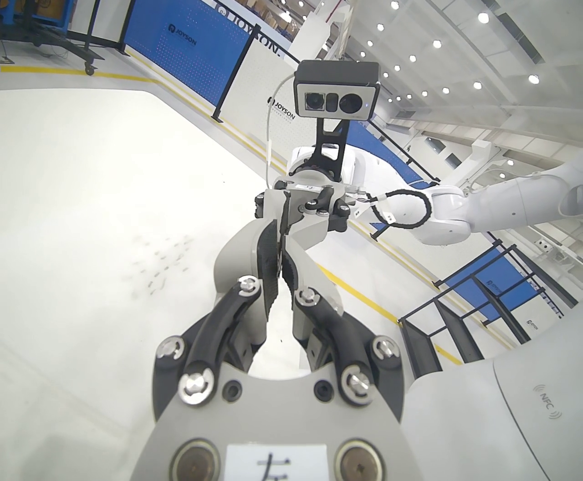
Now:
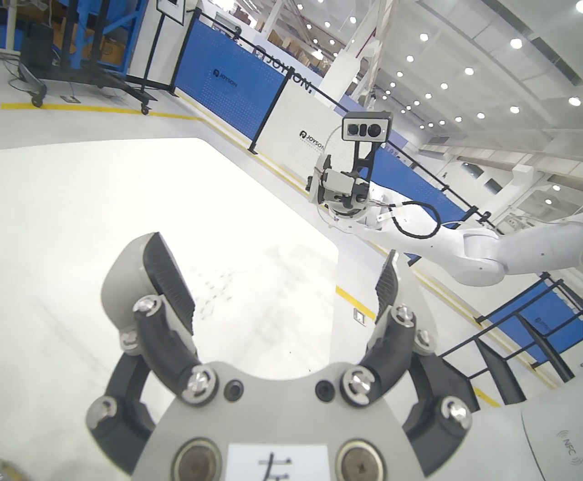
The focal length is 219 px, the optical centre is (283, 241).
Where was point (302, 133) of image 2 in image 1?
[270, 99]
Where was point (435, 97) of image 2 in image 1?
[403, 69]
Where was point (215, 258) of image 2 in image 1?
[167, 224]
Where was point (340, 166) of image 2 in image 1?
[310, 137]
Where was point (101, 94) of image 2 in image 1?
[38, 52]
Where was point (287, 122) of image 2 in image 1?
[253, 87]
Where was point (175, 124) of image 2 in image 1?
[125, 86]
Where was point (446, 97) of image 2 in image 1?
[413, 70]
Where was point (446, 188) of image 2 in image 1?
[411, 161]
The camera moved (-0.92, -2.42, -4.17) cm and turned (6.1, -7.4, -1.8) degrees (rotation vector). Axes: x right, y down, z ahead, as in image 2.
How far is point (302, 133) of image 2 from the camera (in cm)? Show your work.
In image 1: (270, 99)
Lens distortion: small
Corrected for the turn = (270, 99) rotated by (-6.1, 7.4, 1.8) degrees = (302, 130)
Parallax in y = 130 - 133 = -3 px, too small to triangulate
Depth by eye ≈ 307.6 cm
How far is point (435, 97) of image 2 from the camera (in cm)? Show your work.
In image 1: (403, 69)
Lens distortion: too large to triangulate
Depth by eye ≈ 547.0 cm
